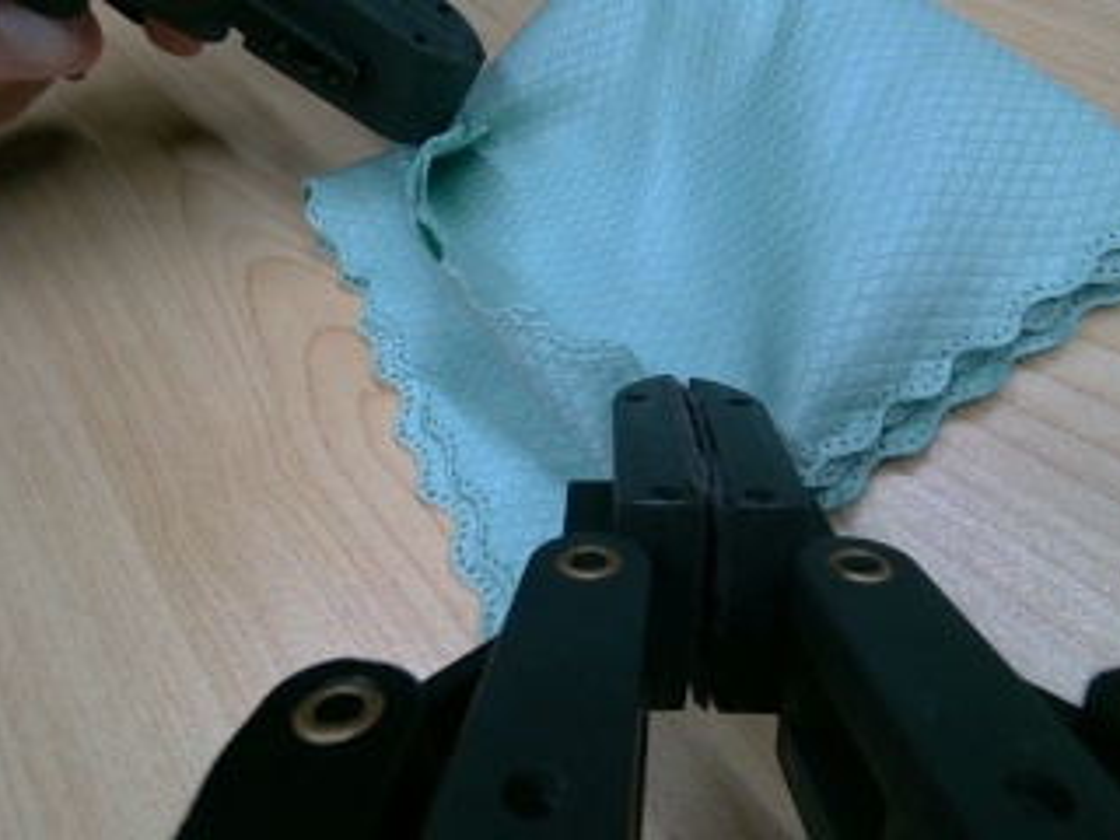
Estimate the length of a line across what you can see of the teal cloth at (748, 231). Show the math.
Physical size: about 12.6 cm
Opposite edges: (386, 377), (1078, 99)
Apparent size = sqrt((1078 - 386)^2 + (377 - 99)^2) = 746 px
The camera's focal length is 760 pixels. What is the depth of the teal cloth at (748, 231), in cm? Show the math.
Depth = focal length * physical size / apparent size = 760 * 12.6 / 746 = 12.8 cm
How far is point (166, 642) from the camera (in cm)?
12.2
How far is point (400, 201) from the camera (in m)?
0.158
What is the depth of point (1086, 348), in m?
0.115
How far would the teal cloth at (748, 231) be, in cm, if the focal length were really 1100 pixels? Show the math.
Depth = focal length * physical size / apparent size = 1100 * 12.6 / 746 = 18.6 cm
